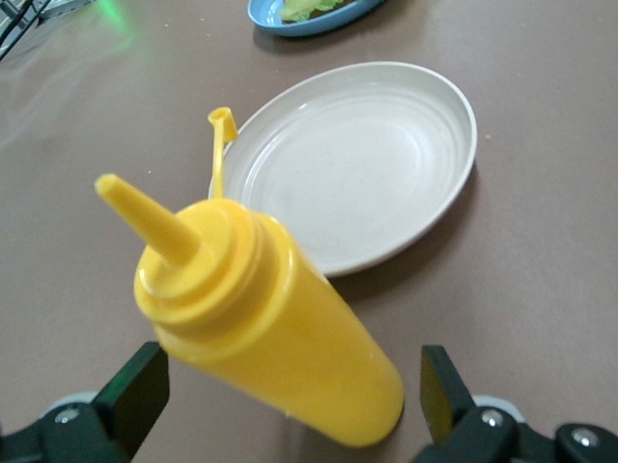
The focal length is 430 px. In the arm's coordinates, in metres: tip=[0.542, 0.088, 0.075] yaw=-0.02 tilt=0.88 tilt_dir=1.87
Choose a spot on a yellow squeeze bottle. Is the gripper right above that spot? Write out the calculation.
Yellow squeeze bottle: at (237, 301)
Going straight down, the gripper lands at: (298, 354)
Offset right in the picture ≈ 0.013 m, ignoring height (the point only appears left of the landing spot because of the viewpoint)
Offset up in the picture ≈ -0.011 m, ignoring height (the point only appears above the landing spot because of the viewpoint)
Picture right, in the arm's axes = (cos(yaw), sin(yaw)) = (cos(-0.02), sin(-0.02)) = (1.000, -0.020)
Picture up, in the arm's axes = (-sin(yaw), cos(yaw)) = (0.020, 1.000)
Move = offset right · picture right + offset up · picture up = 0.013 · (1.000, -0.020) + (-0.011) · (0.020, 1.000) = (0.013, -0.011) m
New position = tip + move = (0.542, 0.088) + (0.013, -0.011) = (0.555, 0.077) m
Length of the move = √(0.013² + (-0.011)²) = 0.017 m
Lined up (within 0.02 m)? 0.017 < 0.02, so yes
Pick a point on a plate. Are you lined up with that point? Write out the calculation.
Plate: at (358, 156)
Going straight down, the gripper lands at: (298, 354)
Offset right in the picture ≈ 0.011 m
Offset up in the picture ≈ 0.174 m
Picture right, in the arm's axes = (cos(yaw), sin(yaw)) = (cos(-0.02), sin(-0.02)) = (1.000, -0.020)
Picture up, in the arm's axes = (-sin(yaw), cos(yaw)) = (0.020, 1.000)
Move = offset right · picture right + offset up · picture up = 0.011 · (1.000, -0.020) + 0.174 · (0.020, 1.000) = (0.014, 0.174) m
New position = tip + move = (0.542, 0.088) + (0.014, 0.174) = (0.556, 0.262) m
Length of the move = √(0.014² + 0.174²) = 0.175 m
Lined up (within 0.02 m)? 0.175 ≥ 0.02, so no
